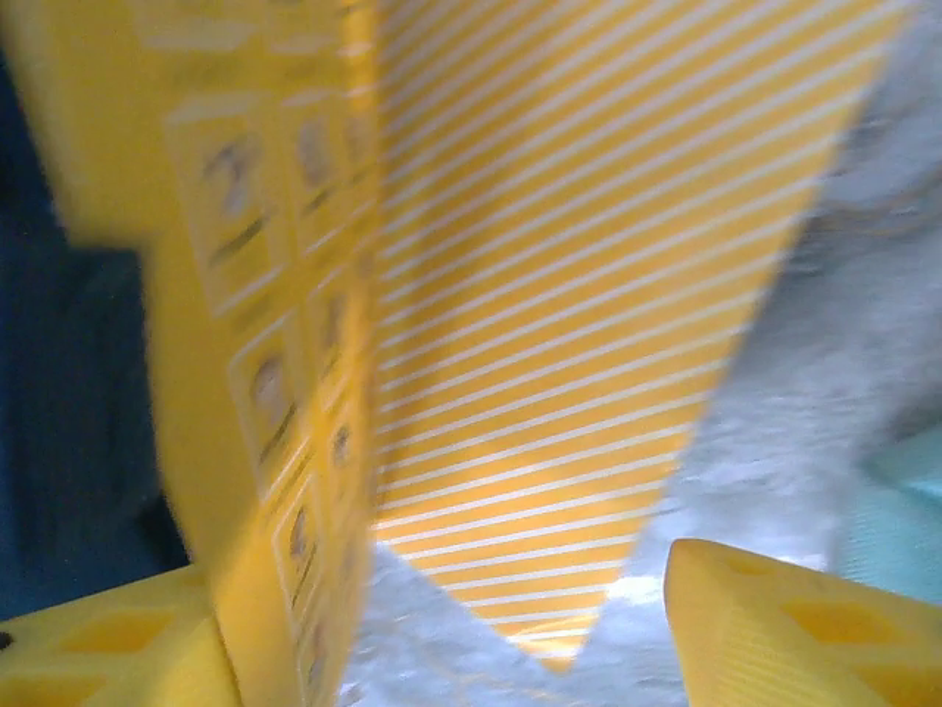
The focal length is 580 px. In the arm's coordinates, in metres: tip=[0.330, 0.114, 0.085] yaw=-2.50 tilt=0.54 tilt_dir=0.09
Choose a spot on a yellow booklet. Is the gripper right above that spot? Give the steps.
Yellow booklet: pixel (589, 295)
Going straight down, the gripper lands at: (592, 448)
Error right in the picture ≈ -0.001 m
Error up in the picture ≈ 0.041 m
Picture right, in the arm's axes = (cos(yaw), sin(yaw)) = (cos(-2.50), sin(-2.50)) = (-0.801, -0.598)
Picture up, in the arm's axes = (-sin(yaw), cos(yaw)) = (0.598, -0.801)
Move = error right * picture right + error up * picture up = -0.001 * (-0.801, -0.598) + 0.041 * (0.598, -0.801) = (0.025, -0.032) m
New position = tip + move = (0.330, 0.114) + (0.025, -0.032) = (0.355, 0.082) m
Length of the move = sqrt(0.025^2 + (-0.032)^2) = 0.041 m
Lined up (within 0.02 m)? 0.041 >= 0.02, so no
